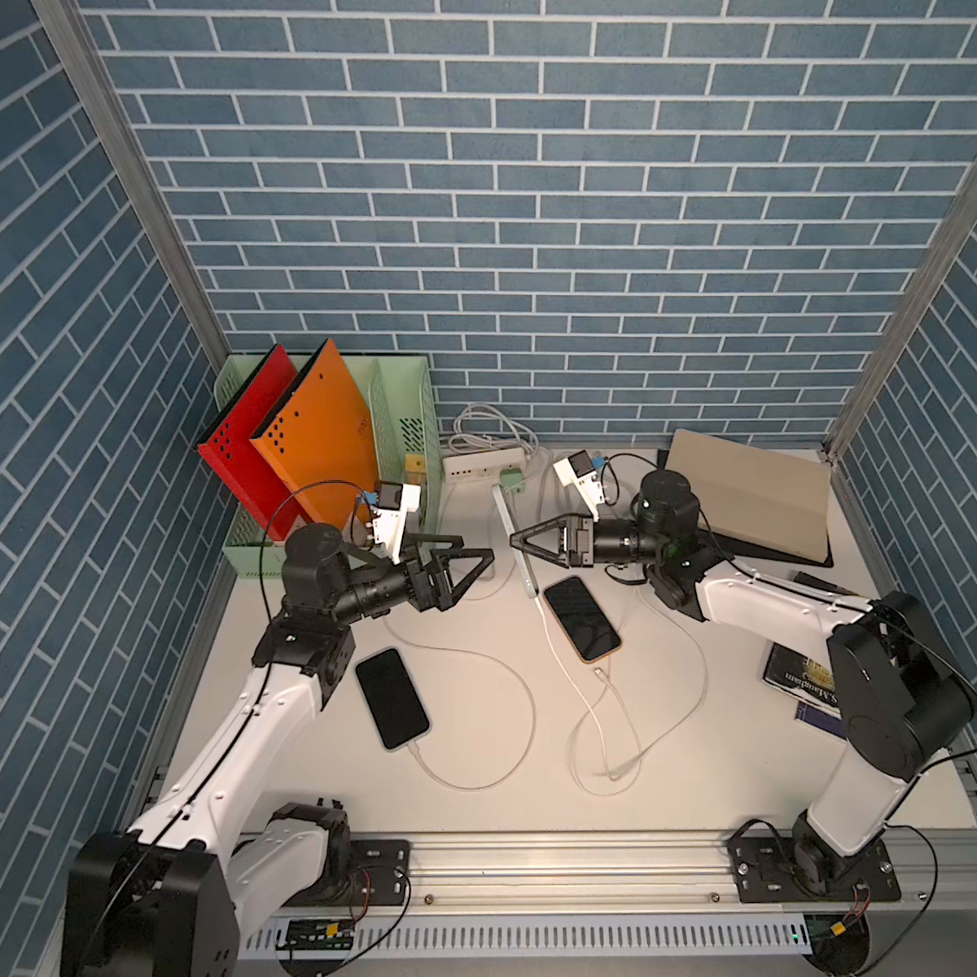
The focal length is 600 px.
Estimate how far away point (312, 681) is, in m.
0.561
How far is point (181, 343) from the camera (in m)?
0.987
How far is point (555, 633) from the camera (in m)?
0.975
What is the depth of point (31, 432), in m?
0.675
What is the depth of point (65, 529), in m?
0.727
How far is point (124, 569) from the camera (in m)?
0.838
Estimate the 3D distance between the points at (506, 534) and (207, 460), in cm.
43.8
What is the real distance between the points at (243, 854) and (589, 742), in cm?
46.5
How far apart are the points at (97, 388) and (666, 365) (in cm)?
89.1
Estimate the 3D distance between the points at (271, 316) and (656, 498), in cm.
75.9
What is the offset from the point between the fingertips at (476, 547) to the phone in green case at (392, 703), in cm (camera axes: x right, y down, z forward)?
-13.3, 23.7, 13.4
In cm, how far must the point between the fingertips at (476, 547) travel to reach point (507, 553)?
3.9
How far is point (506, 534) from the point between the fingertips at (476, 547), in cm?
4.0
